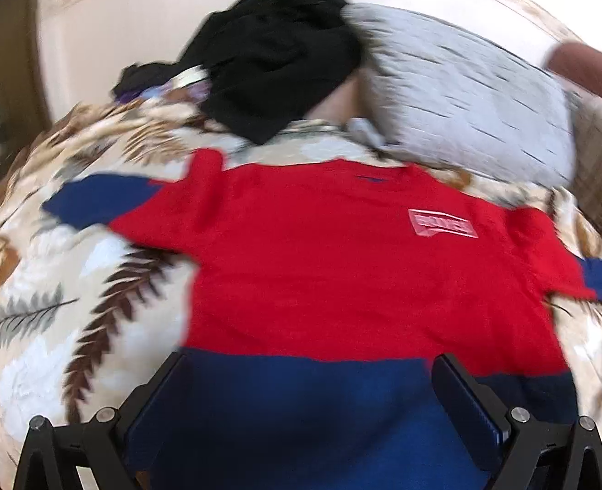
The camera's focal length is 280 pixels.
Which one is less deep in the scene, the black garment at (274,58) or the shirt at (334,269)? The shirt.
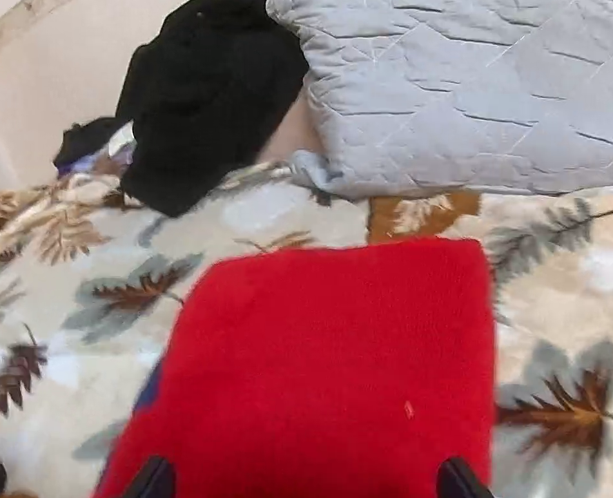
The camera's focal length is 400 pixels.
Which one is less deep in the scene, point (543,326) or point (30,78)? Point (543,326).
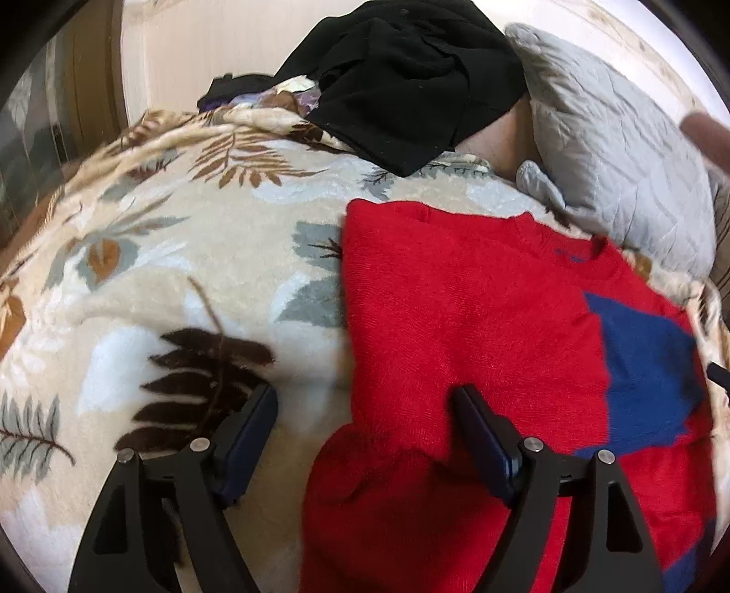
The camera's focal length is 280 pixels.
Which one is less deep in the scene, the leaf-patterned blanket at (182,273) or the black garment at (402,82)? The leaf-patterned blanket.
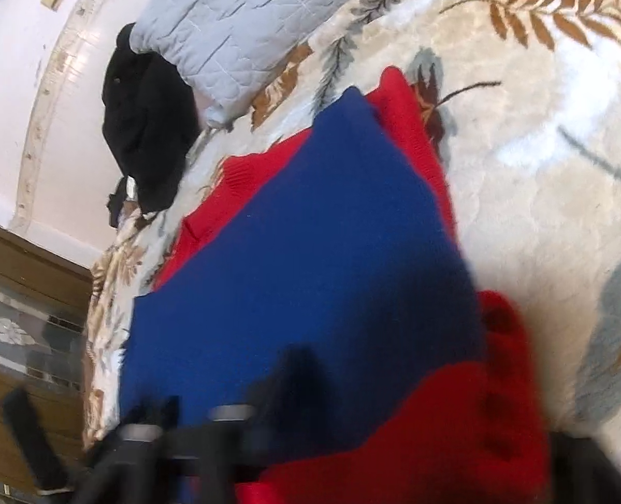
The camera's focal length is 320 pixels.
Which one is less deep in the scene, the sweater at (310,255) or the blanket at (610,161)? The blanket.
